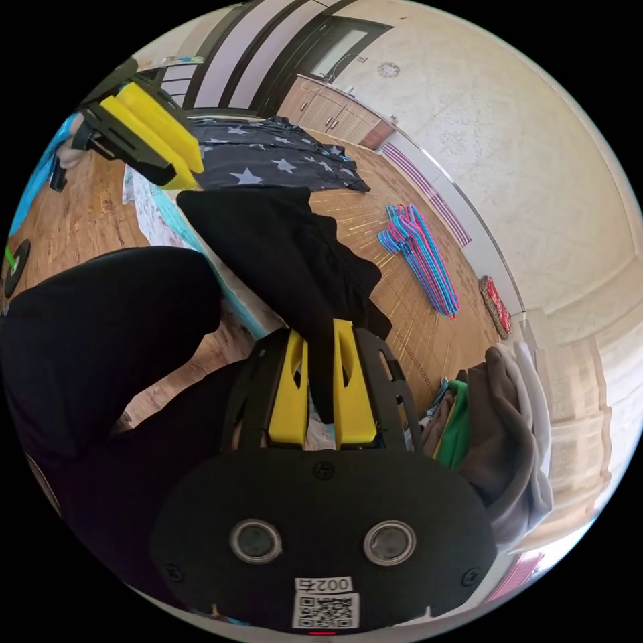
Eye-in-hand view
Input: What's the range from the camera to point (425, 293)?
A) 223 mm B) 105 mm C) 471 mm
Output: C
Input: What's the range from the camera to point (242, 307)?
A) 183 mm B) 128 mm C) 89 mm
Output: A
Input: What's the range from the camera to point (350, 416)?
A) 135 mm B) 280 mm C) 578 mm D) 66 mm
Output: D
Input: What's the range from the camera to point (487, 265)?
A) 4081 mm B) 1771 mm C) 1166 mm D) 2688 mm
Output: C
